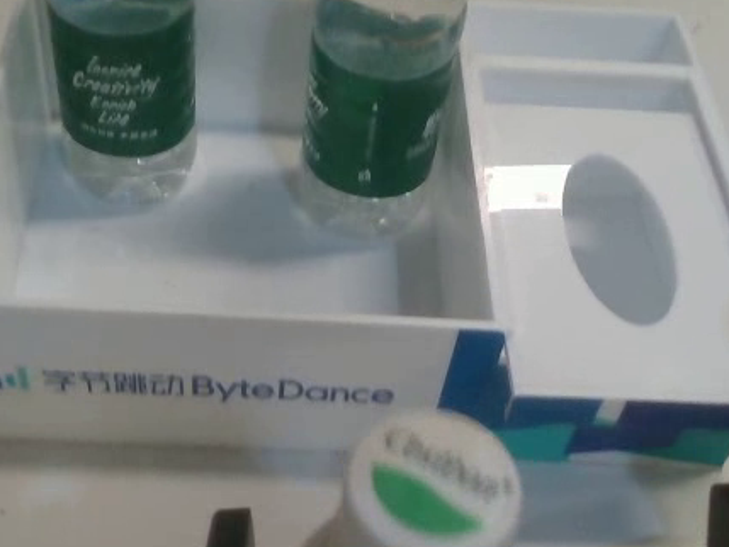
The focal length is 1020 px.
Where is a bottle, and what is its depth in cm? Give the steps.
Pixel: (121, 2)
Endpoints: (56, 76), (194, 74)
Apparent size = sqrt((194 - 56)^2 + (76 - 74)^2) = 138 px
True size: about 5.8 cm
Distance = focal length * true size / apparent size = 1020 * 5.8 / 138 = 42.9 cm
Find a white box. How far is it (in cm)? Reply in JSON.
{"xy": [585, 299], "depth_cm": 36.9}
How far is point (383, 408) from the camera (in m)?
0.384
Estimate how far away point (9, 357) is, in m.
0.360
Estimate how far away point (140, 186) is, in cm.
47.0
